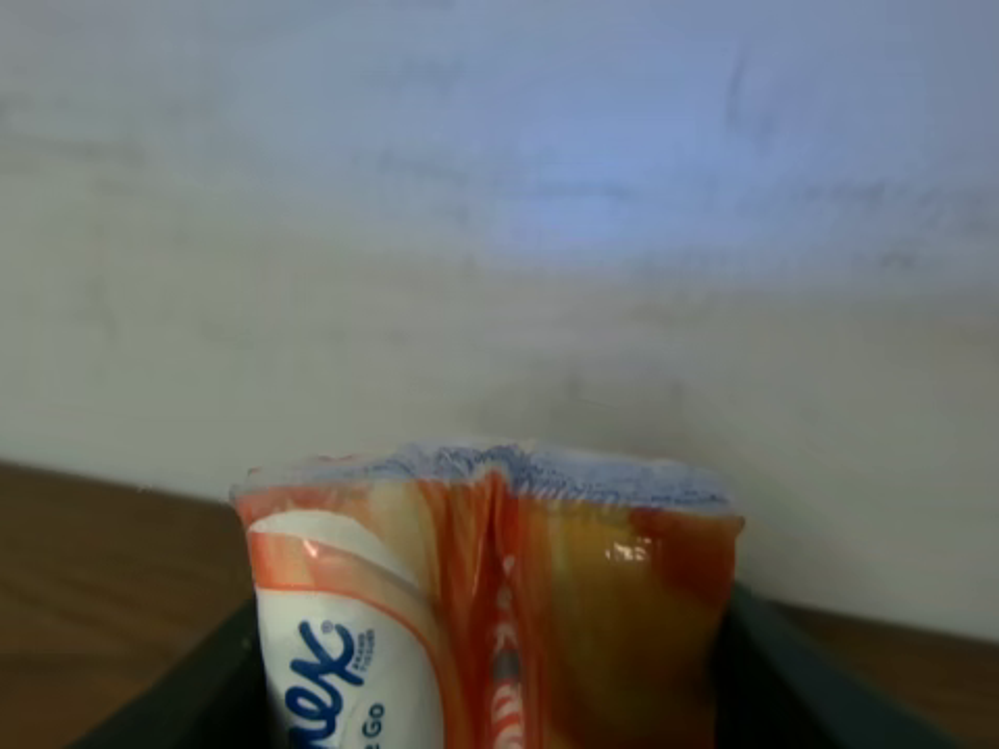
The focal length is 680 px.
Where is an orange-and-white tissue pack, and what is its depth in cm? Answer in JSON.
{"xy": [492, 579], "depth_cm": 7.3}
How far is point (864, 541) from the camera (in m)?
0.212
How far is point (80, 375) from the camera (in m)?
0.258
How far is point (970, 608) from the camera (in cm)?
21.7
